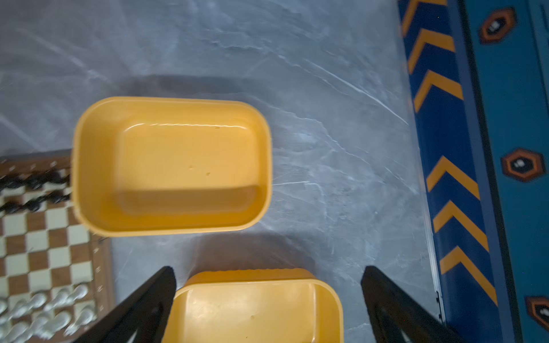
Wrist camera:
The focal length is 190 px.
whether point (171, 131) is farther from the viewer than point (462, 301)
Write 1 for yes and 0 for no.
0
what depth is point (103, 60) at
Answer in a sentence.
That's 0.31 m.
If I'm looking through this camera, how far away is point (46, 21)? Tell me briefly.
Close to 0.30 m.
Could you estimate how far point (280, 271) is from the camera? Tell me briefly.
Depth: 0.32 m.
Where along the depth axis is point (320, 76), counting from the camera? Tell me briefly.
0.36 m.
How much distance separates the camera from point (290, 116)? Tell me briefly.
Roughly 0.34 m.
